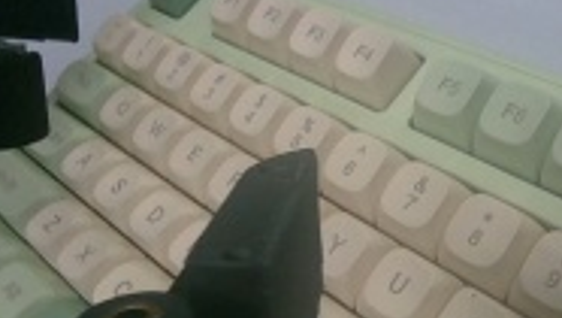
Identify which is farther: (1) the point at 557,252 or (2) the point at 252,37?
(2) the point at 252,37

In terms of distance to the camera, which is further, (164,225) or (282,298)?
(164,225)

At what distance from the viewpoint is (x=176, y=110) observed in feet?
0.675

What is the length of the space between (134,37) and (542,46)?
0.420 ft

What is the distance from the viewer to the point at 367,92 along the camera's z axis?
16.8 cm

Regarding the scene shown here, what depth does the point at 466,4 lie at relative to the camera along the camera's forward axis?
22.2 centimetres

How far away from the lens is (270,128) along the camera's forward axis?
0.174m

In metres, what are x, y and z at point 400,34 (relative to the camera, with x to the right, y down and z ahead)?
(0.032, -0.033, 0.176)

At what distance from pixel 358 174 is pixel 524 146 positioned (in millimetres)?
39

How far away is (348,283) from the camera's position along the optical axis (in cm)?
14.0

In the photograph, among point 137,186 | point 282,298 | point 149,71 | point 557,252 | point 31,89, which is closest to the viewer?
point 282,298

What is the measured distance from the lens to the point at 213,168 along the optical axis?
0.178 metres

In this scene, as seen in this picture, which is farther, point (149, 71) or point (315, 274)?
point (149, 71)

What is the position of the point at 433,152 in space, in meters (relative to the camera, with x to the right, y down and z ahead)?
(0.036, -0.002, 0.152)

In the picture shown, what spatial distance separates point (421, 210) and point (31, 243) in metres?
0.112

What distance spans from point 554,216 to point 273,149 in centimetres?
7.3

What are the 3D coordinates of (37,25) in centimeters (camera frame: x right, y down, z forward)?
(-7.0, -3.9, 21.7)

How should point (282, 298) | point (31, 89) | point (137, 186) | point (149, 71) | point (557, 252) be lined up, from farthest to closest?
point (149, 71) → point (137, 186) → point (31, 89) → point (557, 252) → point (282, 298)

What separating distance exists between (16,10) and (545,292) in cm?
17.2

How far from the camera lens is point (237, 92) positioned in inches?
7.37

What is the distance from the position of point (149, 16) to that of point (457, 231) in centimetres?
15.0

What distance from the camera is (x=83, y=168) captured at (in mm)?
202

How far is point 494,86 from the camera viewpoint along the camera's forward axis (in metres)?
0.145
